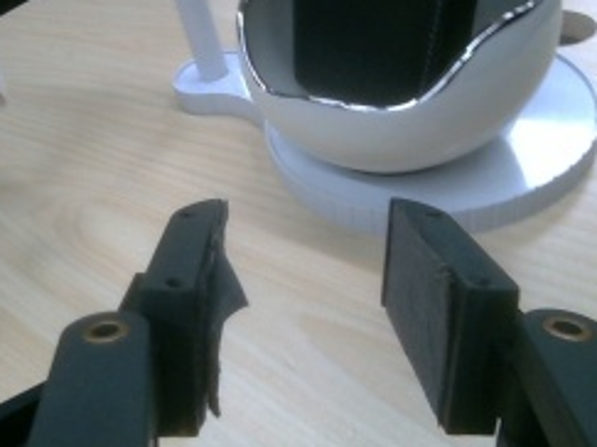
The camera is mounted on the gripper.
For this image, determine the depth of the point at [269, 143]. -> Depth: 284 millimeters.
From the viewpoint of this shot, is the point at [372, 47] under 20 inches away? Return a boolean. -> true
